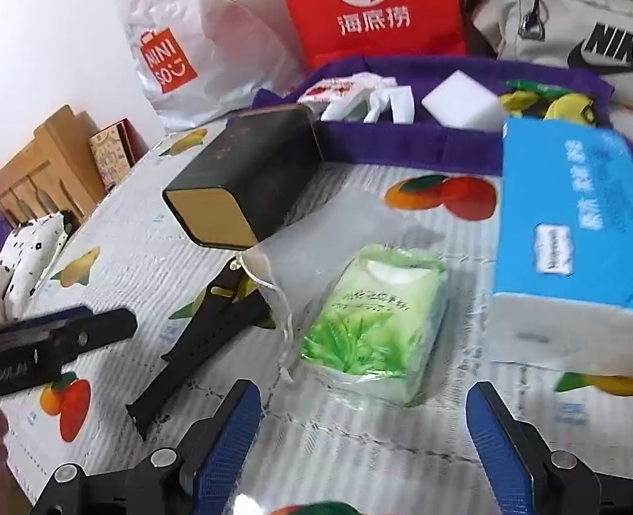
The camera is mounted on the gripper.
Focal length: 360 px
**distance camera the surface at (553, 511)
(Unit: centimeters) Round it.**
5 cm

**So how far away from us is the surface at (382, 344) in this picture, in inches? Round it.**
6 in

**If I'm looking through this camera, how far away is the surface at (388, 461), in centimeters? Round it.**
14 cm

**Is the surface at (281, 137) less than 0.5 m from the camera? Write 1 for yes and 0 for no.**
1

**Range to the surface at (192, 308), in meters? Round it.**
0.25 m

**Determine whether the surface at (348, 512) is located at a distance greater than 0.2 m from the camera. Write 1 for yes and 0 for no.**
0

